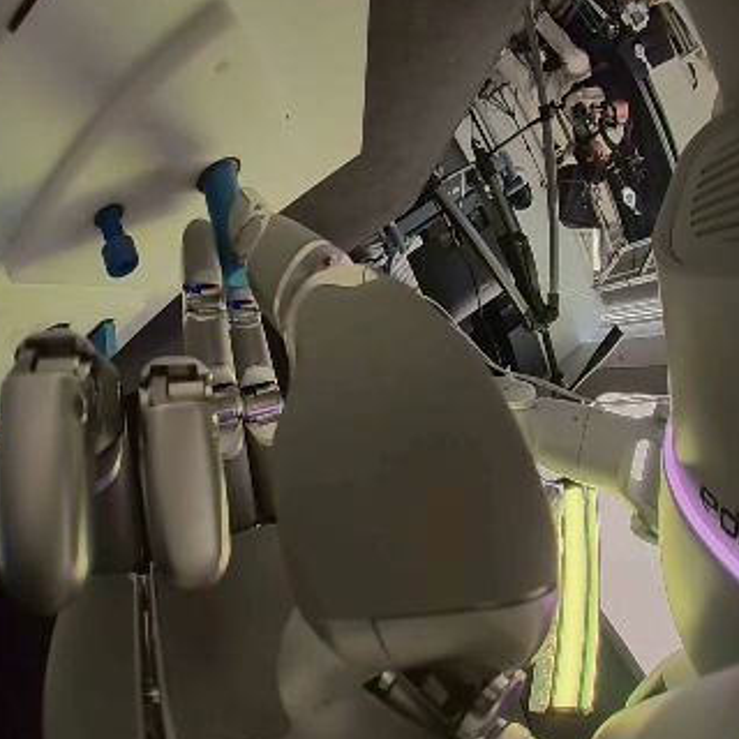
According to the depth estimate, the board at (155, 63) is 5 cm from the camera.
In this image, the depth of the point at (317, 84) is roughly 12 cm.
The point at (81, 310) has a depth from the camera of 12 cm.
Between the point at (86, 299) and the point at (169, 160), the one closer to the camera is the point at (169, 160).
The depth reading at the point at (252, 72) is 8 cm.
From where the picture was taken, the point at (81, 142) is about 5 cm away.
